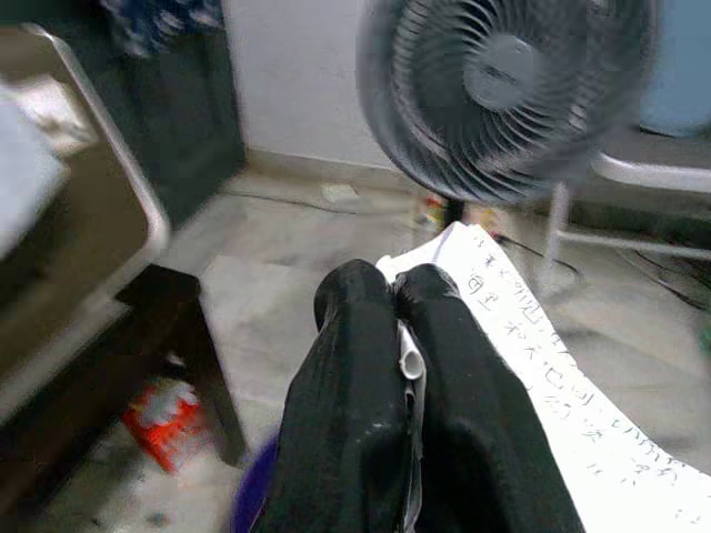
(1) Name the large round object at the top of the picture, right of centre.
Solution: It is a grey electric fan.
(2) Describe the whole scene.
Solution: A black gripper points out over a pale tiled floor, with a handwritten sheet of white paper beside it and a grey fan ahead. On the left are a dark wooden piece of furniture and a red and white packet on the floor. A pale metal frame and some dark cables are on the right.
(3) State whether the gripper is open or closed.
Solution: It looks closed.
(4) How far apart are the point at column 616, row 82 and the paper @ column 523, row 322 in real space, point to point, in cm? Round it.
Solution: The 3D distance between the point at column 616, row 82 and the paper @ column 523, row 322 comes to 38 centimeters.
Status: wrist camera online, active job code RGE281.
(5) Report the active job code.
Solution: RGE281
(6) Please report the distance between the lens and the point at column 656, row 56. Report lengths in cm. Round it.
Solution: The point at column 656, row 56 lies at roughly 38 centimeters from the camera.
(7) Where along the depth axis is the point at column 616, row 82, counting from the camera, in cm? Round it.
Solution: From where the picture was taken, the point at column 616, row 82 is about 40 centimeters away.
